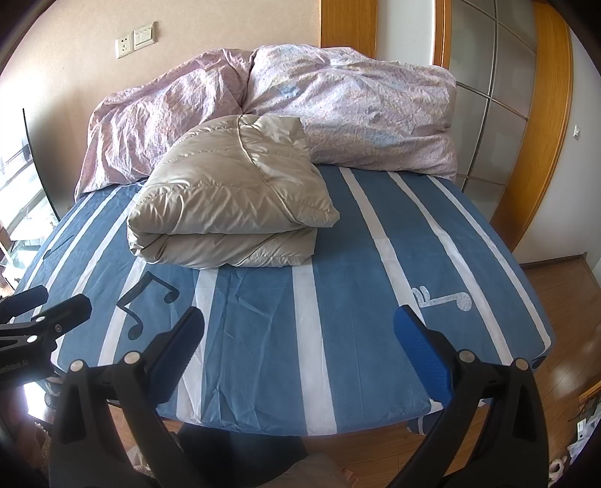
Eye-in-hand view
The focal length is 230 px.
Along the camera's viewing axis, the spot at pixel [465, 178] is 42 inches out.
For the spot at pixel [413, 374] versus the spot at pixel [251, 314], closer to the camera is the spot at pixel [413, 374].
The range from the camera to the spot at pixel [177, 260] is 11 inches.
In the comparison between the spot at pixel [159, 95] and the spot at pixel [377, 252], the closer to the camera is the spot at pixel [377, 252].
